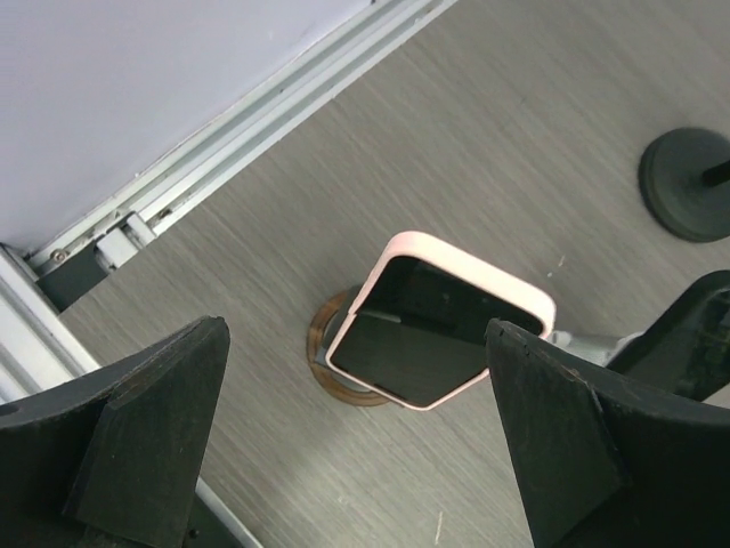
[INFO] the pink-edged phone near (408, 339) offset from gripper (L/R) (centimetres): right 2.5
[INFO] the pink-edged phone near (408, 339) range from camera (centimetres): 22.4
